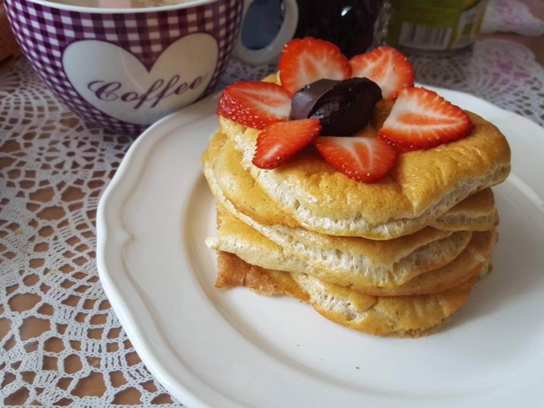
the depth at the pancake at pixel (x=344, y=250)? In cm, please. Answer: The pancake at pixel (x=344, y=250) sits about 26.4 cm away.
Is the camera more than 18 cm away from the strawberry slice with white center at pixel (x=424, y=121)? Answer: Yep.
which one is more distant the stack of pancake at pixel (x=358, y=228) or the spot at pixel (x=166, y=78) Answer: The spot at pixel (x=166, y=78) is the more distant one.
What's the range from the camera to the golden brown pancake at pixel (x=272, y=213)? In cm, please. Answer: 26.9 cm from the camera.
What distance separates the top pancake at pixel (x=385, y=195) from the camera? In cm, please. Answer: I'd say 25.4 cm.
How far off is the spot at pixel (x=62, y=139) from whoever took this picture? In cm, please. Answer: Around 37.2 cm.
